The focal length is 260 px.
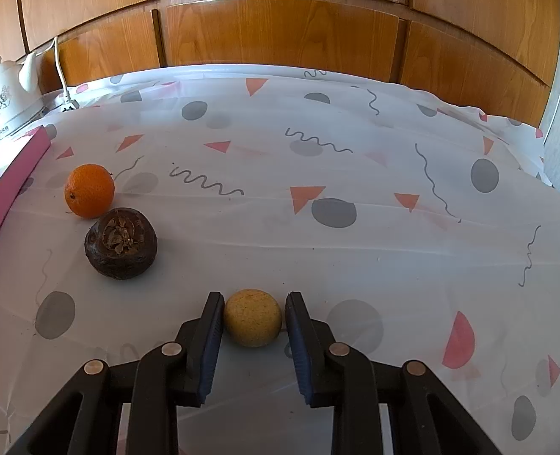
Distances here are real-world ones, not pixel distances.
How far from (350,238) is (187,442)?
0.456 ft

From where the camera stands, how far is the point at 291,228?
159 mm

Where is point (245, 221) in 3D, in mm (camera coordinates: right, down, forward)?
(-22, -4, 161)

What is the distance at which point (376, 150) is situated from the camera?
9.00 inches

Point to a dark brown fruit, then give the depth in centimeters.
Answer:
(120,249), 11.4 centimeters

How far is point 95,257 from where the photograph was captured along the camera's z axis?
0.111 metres

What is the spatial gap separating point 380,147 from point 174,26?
36.6 centimetres

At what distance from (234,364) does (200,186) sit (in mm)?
128

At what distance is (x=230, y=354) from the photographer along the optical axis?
0.104 metres

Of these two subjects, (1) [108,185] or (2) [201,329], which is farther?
(1) [108,185]

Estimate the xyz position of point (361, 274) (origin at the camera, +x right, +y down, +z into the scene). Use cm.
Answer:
(4.6, 2.6, 13.9)

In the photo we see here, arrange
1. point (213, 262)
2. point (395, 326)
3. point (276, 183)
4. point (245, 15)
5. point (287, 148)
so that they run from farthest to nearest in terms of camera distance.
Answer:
point (245, 15) → point (287, 148) → point (276, 183) → point (213, 262) → point (395, 326)

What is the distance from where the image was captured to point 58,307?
10.2 centimetres

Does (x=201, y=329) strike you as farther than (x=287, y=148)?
No

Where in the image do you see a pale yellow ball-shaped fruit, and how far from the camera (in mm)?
(252, 318), 99 mm

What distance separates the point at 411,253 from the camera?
0.150 m

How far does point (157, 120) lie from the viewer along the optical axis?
0.253 meters

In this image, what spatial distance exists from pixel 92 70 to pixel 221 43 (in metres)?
0.273

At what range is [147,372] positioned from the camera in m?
0.060
